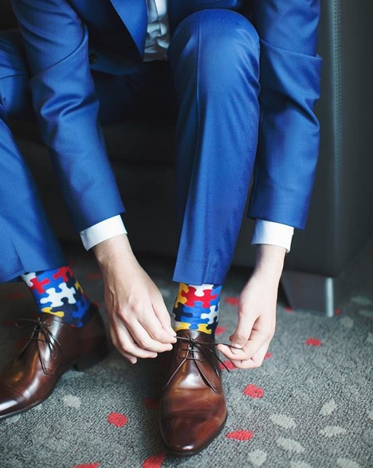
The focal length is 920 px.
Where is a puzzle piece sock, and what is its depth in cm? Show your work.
Location: (60, 294)
Edge pixels: (27, 273), (89, 317)
Size in the image = sqrt((89 - 27)^2 + (317 - 273)^2) = 76 px
Physical size: about 13.4 cm
Depth = focal length * physical size / size in the image = 920 * 13.4 / 76 = 162.2 cm
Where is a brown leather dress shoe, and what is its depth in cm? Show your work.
Location: (191, 395)
Edge pixels: (186, 455), (198, 331)
Size in the image = sqrt((198 - 186)^2 + (455 - 331)^2) = 125 px
Physical size: about 19.8 cm
Depth = focal length * physical size / size in the image = 920 * 19.8 / 125 = 145.7 cm
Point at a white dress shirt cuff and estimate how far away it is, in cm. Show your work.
Location: (102, 232)
Edge pixels: (81, 240), (123, 222)
Size in the image = sqrt((123 - 81)^2 + (240 - 222)^2) = 46 px
Physical size: about 7.4 cm
Depth = focal length * physical size / size in the image = 920 * 7.4 / 46 = 148.0 cm
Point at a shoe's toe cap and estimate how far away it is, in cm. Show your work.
Location: (189, 432)
Edge pixels: (161, 436), (223, 425)
Size in the image = sqrt((223 - 161)^2 + (436 - 425)^2) = 63 px
Physical size: about 9.6 cm
Depth = focal length * physical size / size in the image = 920 * 9.6 / 63 = 140.2 cm
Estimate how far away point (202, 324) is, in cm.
152.7
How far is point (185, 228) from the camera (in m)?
1.459
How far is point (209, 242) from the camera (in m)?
1.456
